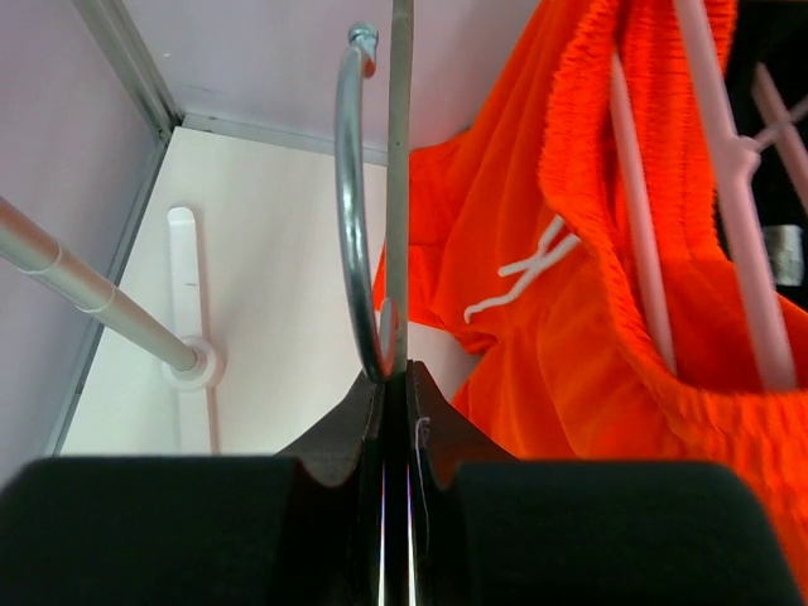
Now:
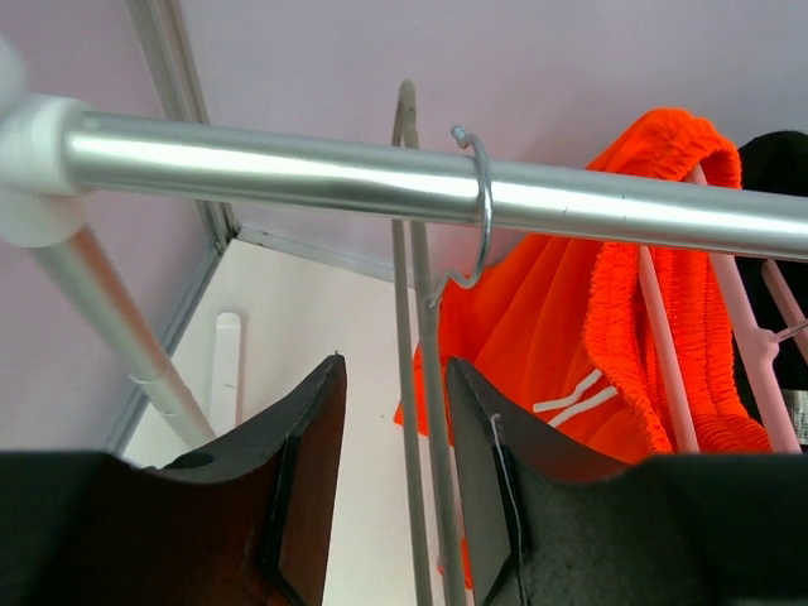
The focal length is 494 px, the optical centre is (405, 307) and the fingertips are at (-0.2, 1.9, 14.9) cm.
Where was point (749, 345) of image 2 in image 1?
[721, 156]
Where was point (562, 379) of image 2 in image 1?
[531, 236]
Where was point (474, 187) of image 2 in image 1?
out of view
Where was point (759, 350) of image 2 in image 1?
[734, 162]
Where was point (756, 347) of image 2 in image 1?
[730, 159]
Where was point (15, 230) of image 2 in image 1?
out of view
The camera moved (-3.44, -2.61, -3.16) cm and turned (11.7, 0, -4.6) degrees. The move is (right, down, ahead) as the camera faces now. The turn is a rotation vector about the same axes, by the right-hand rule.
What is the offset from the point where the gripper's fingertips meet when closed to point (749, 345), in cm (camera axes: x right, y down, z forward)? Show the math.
In image 1: (721, 156)
Lens distortion: small
With the camera's turn undone = (721, 156) rotated by (-11.7, 0, 4.6) degrees = (717, 286)
Disparity in y = 286 − 345 = -59 px
Pixels from centre = 286 − 307 = -21 px
Depth = (focal length × move down − pixels from centre × move ahead) / disparity = (494 × (-2.61) − (-21) × (-3.16)) / (-59) = (-1289.34 − 66.36) / (-59) = -1355.7 / (-59) = 23.0 cm
Right of the camera ≈ 16.2 cm
Down from the camera ≈ 1.8 cm
From the fingertips = (right, down, depth) − fingertips = (16.2, 1.8, 23.0) − (-0.2, 1.9, 14.9) = (16.4, -0.1, 8.1) cm
Would the fingertips close on that exact spot? no
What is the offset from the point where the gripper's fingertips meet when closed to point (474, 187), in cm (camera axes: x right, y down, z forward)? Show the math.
In image 1: out of view, so can't triangulate
Depth ≈ 13.1 cm
Right of the camera = (x − centre x) × depth / focal length = (474 − 405) × 13.1 / 494 = 1.8 cm
Down from the camera = (y − centre y) × depth / focal length = (187 − 307) × 13.1 / 494 = -3.2 cm
From the fingertips = (right, down, depth) − fingertips = (1.8, -3.2, 13.1) − (-0.2, 1.9, 14.9) = (2.0, -5.1, -1.8) cm
Would the fingertips close on that exact spot? no
